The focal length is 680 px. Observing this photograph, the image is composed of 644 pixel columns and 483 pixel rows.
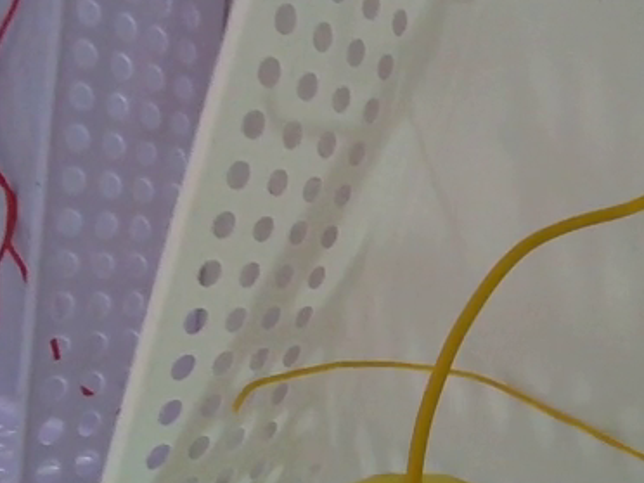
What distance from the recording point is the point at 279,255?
8.73 inches

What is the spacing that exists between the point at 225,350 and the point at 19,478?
0.084 metres

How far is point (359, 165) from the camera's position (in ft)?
0.768

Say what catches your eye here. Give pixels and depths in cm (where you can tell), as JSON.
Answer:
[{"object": "white basket", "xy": [288, 184], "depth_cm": 21.3}, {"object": "yellow wire", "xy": [580, 220]}]

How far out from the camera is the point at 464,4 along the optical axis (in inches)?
8.87

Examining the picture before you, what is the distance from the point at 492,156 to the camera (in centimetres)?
21.8

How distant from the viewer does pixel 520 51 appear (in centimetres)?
21.4

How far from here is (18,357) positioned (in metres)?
0.383

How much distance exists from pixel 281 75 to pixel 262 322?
80 mm

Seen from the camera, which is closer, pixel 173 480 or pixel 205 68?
pixel 173 480

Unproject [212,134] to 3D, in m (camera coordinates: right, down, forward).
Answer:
(-0.029, -0.029, 0.186)

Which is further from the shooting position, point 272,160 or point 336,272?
point 336,272

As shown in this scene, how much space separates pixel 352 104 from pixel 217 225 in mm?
60

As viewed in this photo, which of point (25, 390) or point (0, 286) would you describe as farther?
point (0, 286)

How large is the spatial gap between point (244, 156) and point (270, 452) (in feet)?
0.382

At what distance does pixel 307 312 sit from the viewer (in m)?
0.242

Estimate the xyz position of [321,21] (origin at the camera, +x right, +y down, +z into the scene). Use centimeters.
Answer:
(0.0, -6.3, 19.8)

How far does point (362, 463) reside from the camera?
0.801 ft
